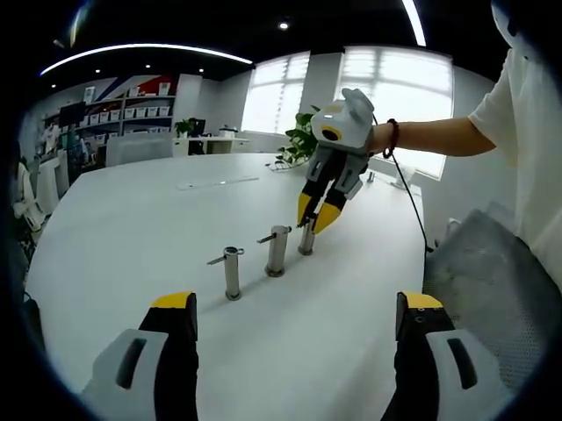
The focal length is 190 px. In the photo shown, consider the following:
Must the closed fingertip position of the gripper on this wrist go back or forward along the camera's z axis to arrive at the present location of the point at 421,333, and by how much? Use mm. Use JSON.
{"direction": "back", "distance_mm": 60}

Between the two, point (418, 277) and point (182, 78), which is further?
point (182, 78)

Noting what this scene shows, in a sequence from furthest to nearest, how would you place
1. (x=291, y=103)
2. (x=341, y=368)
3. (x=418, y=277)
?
(x=291, y=103)
(x=418, y=277)
(x=341, y=368)

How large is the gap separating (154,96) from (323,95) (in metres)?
4.226

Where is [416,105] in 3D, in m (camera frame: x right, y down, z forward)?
(1.623, -1.433, 1.742)

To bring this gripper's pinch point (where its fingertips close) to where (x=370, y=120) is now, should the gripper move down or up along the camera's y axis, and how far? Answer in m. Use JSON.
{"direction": "up", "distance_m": 0.177}

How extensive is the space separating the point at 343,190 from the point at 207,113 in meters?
5.859

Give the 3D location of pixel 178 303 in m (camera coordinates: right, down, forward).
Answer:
(-0.063, 0.049, 0.079)

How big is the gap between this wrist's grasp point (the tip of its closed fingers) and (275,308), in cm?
8.3

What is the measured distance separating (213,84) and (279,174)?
5641mm

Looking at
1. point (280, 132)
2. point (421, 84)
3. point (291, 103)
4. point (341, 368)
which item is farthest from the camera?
point (280, 132)

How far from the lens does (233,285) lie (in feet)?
0.578

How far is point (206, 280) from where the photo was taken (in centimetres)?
19.7

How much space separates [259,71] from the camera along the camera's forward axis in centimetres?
340.0

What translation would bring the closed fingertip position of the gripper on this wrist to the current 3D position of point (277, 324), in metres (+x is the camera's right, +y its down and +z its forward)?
(-0.020, 0.053, 0.047)

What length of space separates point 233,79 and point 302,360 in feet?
18.821

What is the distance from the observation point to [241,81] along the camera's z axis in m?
3.799

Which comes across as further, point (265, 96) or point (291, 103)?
point (265, 96)

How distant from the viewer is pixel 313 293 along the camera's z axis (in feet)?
0.698

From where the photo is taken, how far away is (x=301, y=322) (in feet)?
0.559

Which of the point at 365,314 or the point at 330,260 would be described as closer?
the point at 365,314

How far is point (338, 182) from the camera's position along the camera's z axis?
0.814 ft

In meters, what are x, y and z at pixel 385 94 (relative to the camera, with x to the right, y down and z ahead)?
(1.279, -1.681, 1.975)

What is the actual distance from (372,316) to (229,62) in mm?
5751

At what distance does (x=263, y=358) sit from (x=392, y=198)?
85.5 cm

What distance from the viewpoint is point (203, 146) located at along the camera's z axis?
11.940 ft

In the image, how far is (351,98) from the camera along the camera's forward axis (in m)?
0.187
